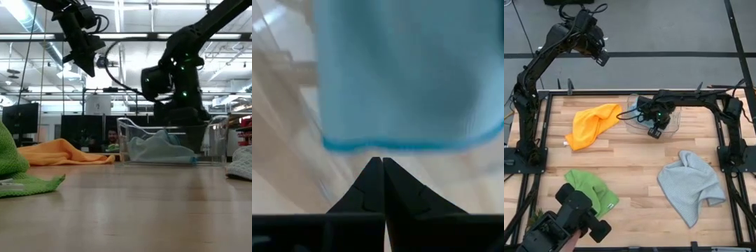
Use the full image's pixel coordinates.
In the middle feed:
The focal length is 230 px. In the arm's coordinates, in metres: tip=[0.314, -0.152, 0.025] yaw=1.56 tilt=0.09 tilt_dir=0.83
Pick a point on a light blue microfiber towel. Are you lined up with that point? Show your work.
Light blue microfiber towel: pixel (421, 70)
Where the gripper would land: (378, 140)
Gap right in the picture: about 0.022 m
Gap up in the picture: about 0.041 m
Picture right, in the arm's axes = (cos(yaw), sin(yaw)) = (cos(1.56), sin(1.56)) = (0.011, 1.000)
Picture up, in the arm's axes = (-sin(yaw), cos(yaw)) = (-1.000, 0.011)
Move = gap right * picture right + gap up * picture up = 0.022 * (0.011, 1.000) + 0.041 * (-1.000, 0.011) = (-0.041, 0.022) m
New position = tip + move = (0.314, -0.152) + (-0.041, 0.022) = (0.273, -0.130) m
Length of the move = sqrt((-0.041)^2 + 0.022^2) = 0.047 m
Lined up (within 0.02 m)? 0.047 >= 0.02, so no
